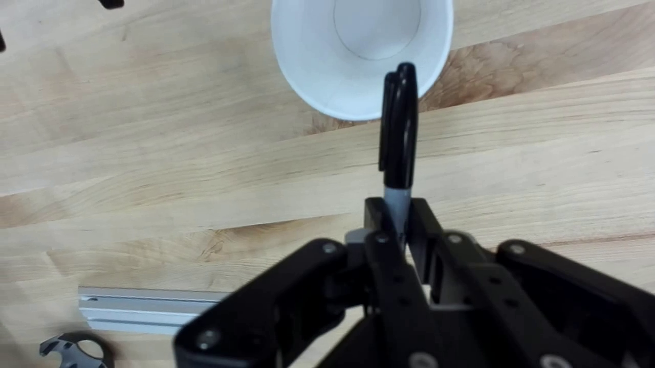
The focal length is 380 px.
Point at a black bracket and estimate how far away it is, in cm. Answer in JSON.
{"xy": [84, 352], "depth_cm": 54.9}
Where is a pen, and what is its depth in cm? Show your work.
Position in the image: (401, 133)
Endpoints: (379, 153), (415, 155)
Size in the image = √((415 − 379)² + (155 − 153)²) = 36 px
Actual size ≈ 1.5 cm
Depth = focal length × actual size / size in the image = 380 × 1.5 / 36 = 15.8 cm
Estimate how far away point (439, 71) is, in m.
0.18
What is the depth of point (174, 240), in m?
0.43
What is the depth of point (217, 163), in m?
0.36
